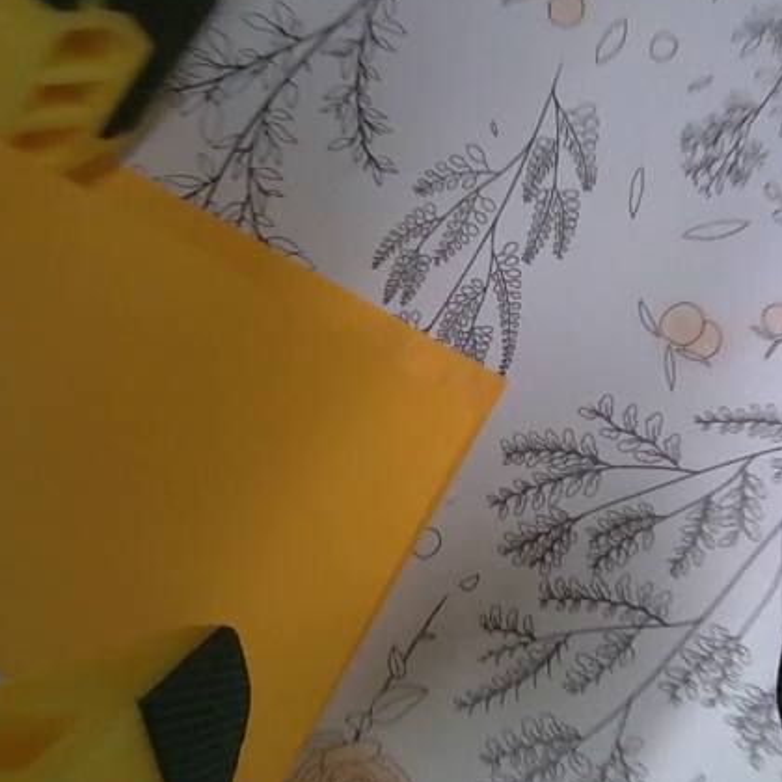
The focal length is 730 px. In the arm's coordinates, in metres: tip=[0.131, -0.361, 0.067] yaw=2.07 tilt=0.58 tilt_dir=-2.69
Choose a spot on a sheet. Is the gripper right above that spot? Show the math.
Sheet: pixel (745, 200)
Going straight down, the gripper lands at: (502, 597)
Error right in the image ≈ 0.053 m
Error up in the image ≈ 0.081 m
Image right, in the arm's axes = (cos(yaw), sin(yaw)) = (cos(2.07), sin(2.07)) = (-0.479, 0.878)
Image up, in the arm's axes = (-sin(yaw), cos(yaw)) = (-0.878, -0.479)
Move = error right × image right + error up × image up = 0.053 × (-0.479, 0.878) + 0.081 × (-0.878, -0.479) = (-0.097, 0.008) m
Goal = tip + move = (0.131, -0.361) + (-0.097, 0.008) = (0.034, -0.353) m
Distance to move = √((-0.097)² + 0.008²) = 0.097 m
Lined up (within 0.02 m)? 0.097 ≥ 0.02, so no
